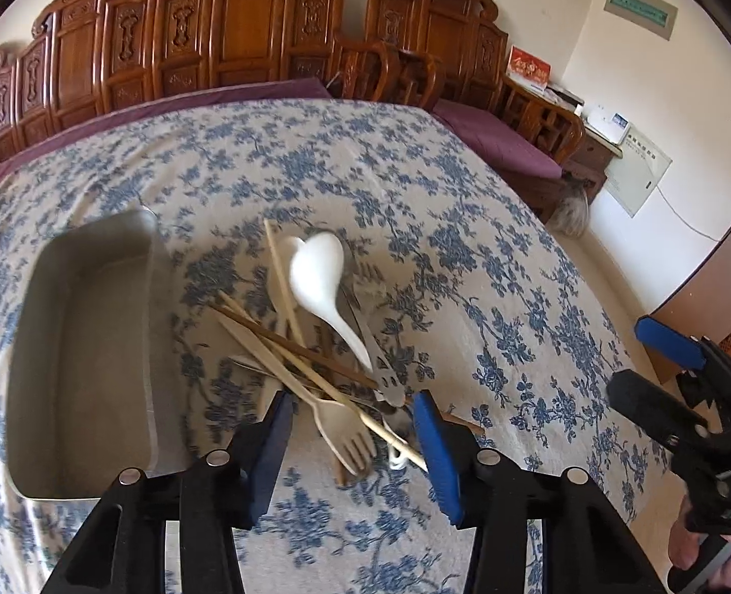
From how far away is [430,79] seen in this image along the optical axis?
64.4 centimetres

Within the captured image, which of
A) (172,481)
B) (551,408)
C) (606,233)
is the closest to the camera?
(172,481)

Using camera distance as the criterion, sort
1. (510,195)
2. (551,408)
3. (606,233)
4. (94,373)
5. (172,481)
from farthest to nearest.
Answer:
(606,233) → (510,195) → (551,408) → (94,373) → (172,481)

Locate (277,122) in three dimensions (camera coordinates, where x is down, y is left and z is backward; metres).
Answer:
(-0.288, 0.140, -0.439)

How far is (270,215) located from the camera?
0.957 feet

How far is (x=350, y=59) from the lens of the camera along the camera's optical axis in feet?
2.55

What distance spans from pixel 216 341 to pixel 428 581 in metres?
0.22

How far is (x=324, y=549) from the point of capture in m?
0.14

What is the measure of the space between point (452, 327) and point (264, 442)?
199 mm

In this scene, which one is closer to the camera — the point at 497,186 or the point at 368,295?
the point at 368,295

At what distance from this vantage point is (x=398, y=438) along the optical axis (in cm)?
16.9

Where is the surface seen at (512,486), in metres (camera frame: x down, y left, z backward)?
(0.046, -0.037, -0.061)

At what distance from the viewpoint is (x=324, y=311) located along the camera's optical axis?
201 mm

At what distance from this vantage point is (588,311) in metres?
0.31

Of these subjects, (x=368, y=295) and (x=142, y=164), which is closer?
(x=368, y=295)

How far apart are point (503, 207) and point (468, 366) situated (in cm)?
27.8

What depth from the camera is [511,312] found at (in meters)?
0.28

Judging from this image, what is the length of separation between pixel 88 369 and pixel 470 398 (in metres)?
0.29

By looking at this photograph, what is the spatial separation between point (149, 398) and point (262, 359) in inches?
3.39

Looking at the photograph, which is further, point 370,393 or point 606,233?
point 606,233

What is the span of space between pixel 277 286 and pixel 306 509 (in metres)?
0.16

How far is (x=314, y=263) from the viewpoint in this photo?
207mm

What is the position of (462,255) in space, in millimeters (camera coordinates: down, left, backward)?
(-43, -100, -311)
